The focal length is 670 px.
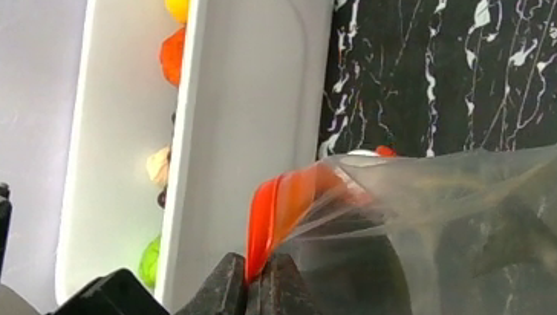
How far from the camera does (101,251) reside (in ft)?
2.452

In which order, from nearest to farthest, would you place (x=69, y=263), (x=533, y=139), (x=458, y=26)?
(x=533, y=139) → (x=458, y=26) → (x=69, y=263)

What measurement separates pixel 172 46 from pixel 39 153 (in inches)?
7.63

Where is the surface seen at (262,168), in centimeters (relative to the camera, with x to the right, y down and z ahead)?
(-1.3, 1.0, 54.2)

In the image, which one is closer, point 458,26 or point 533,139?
point 533,139

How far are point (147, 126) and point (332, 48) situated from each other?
0.906 ft

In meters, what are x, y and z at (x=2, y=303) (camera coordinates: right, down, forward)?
(-0.098, 0.052, 0.233)

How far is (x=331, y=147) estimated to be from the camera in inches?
22.60

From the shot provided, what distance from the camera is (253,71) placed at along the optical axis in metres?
0.530

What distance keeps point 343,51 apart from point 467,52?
0.476ft

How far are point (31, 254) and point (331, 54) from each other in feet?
1.357

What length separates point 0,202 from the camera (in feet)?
0.708

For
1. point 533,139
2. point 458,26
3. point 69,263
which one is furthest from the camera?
point 69,263

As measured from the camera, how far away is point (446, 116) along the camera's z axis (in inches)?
18.11

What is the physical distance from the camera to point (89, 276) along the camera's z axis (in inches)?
29.16

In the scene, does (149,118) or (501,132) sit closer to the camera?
(501,132)

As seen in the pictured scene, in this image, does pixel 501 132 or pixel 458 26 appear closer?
pixel 501 132

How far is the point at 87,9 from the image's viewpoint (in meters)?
0.751

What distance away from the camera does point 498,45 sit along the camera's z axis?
428mm

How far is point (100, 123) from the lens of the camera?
0.746m

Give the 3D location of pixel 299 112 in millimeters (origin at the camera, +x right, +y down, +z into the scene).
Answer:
(18, -38, 567)

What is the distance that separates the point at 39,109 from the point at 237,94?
0.329 m

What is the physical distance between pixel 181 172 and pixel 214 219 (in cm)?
5.3
